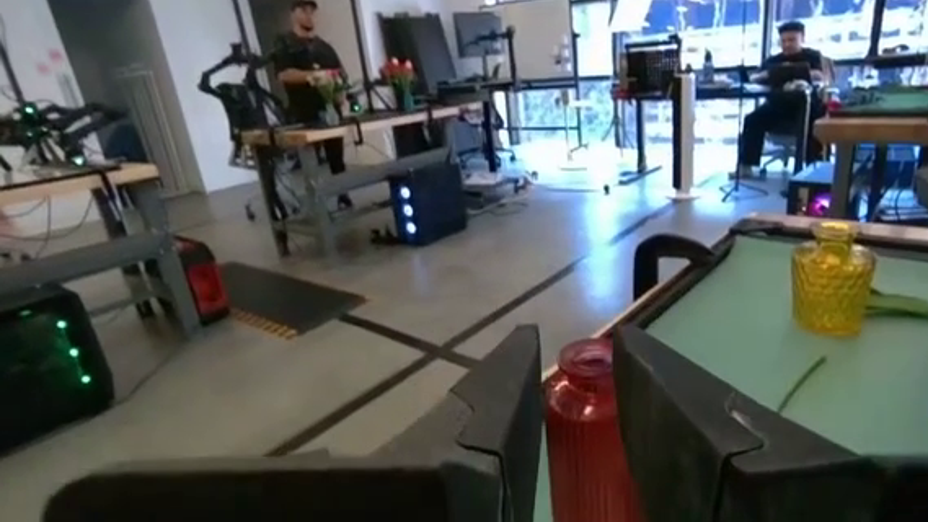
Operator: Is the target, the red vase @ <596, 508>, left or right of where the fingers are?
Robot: Should be right.
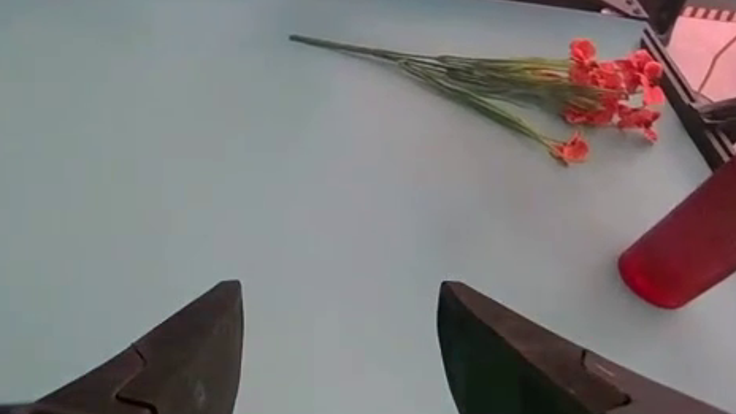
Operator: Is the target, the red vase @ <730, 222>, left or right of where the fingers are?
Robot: Should be right.
